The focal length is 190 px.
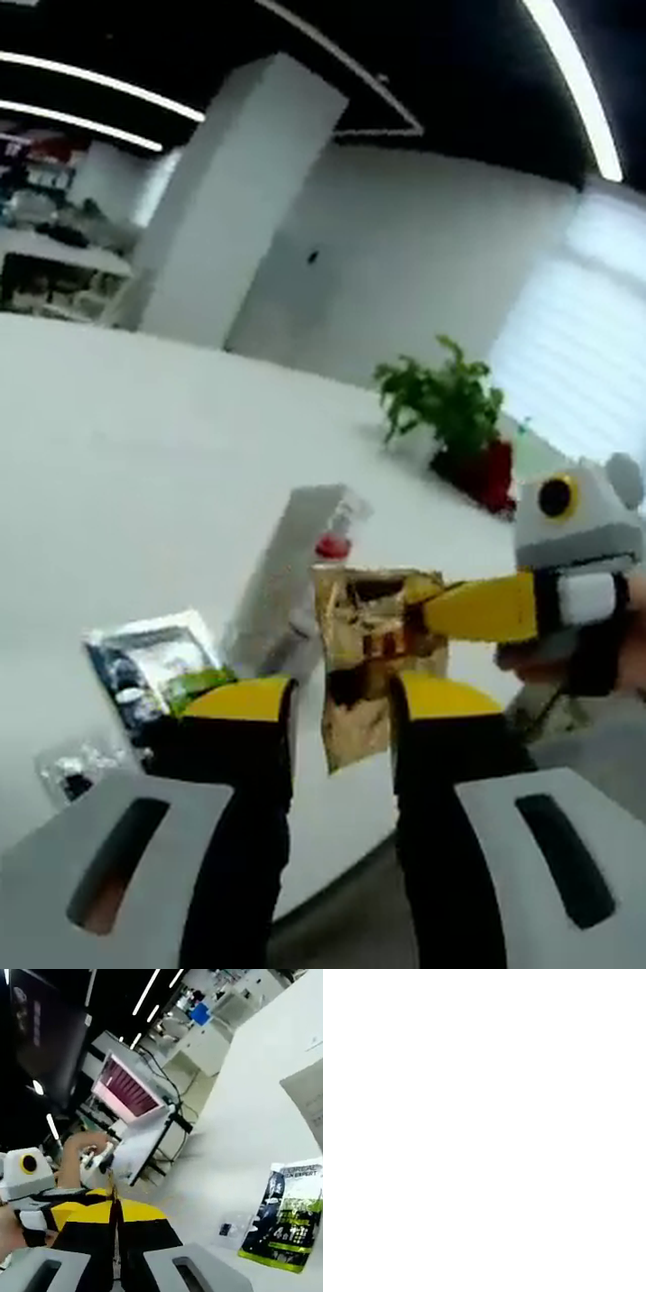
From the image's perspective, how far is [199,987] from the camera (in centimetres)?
437.3

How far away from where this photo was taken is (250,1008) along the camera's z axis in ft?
4.79

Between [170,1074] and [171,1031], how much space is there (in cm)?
135.1

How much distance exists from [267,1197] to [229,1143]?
0.21 meters

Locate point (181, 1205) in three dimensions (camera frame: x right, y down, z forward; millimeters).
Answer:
(54, 182, 442)

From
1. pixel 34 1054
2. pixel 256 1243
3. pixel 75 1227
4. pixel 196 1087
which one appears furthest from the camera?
pixel 196 1087

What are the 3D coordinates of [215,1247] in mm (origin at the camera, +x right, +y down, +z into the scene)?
(104, 198, 277)

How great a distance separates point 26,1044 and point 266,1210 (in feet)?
2.91

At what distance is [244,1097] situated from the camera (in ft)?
1.74

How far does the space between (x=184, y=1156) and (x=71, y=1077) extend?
469 mm

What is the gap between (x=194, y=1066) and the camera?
3.54 metres

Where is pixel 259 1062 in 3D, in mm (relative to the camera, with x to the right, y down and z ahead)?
(346, -217, 563)

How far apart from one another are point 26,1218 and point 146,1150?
39.5cm

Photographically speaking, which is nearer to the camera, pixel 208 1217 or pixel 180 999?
pixel 208 1217

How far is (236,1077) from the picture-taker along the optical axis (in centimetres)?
64.9

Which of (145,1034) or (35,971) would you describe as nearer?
(35,971)

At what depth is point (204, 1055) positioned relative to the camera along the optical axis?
8.824ft

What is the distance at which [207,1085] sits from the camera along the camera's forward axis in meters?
3.04

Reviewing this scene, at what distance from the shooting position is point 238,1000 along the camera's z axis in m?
1.46

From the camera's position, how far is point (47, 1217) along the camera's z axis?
141 mm

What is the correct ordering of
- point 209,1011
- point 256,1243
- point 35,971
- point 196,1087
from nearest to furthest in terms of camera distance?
point 256,1243 → point 35,971 → point 209,1011 → point 196,1087

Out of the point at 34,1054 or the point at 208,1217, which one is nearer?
the point at 208,1217

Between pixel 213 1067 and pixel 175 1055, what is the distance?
2.645 ft
